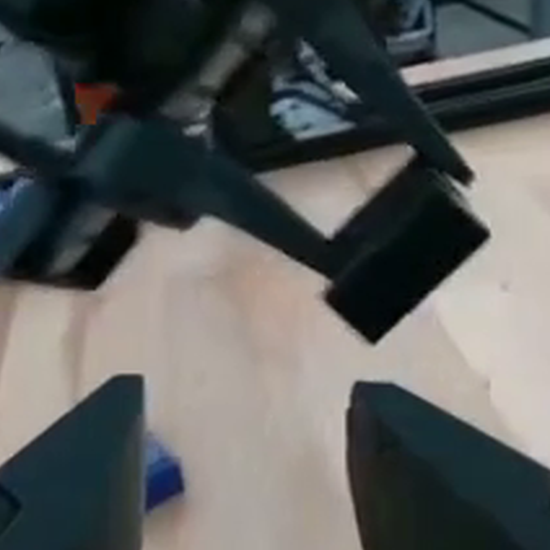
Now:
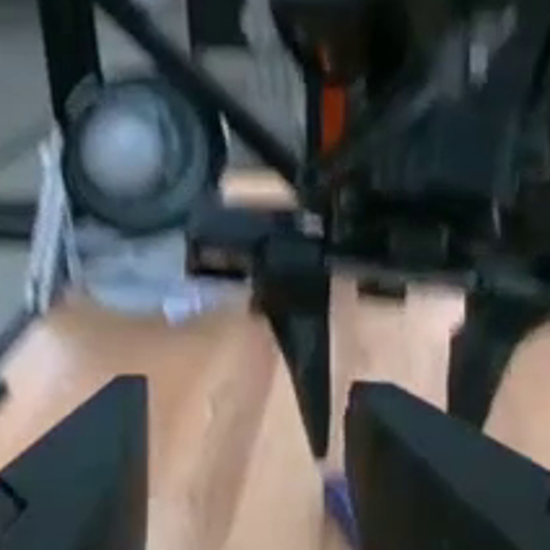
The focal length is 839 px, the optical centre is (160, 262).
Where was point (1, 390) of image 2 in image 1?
out of view
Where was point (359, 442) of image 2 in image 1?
on the gripper
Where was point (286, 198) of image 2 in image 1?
[6, 168]
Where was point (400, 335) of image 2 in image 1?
[131, 272]
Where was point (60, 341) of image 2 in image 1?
out of view
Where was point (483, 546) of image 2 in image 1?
on the gripper
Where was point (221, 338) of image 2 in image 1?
out of view
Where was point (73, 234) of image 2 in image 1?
out of view
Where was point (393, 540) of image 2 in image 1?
on the gripper
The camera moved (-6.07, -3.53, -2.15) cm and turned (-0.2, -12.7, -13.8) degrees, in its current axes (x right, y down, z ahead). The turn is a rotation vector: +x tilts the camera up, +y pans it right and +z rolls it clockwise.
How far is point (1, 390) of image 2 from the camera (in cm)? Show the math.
In image 1: out of view, so can't triangulate
Depth by eye ≈ 53.2 cm
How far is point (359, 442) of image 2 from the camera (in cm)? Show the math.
In image 1: it moves with the camera, so can't triangulate
Depth by eye ≈ 9.8 cm
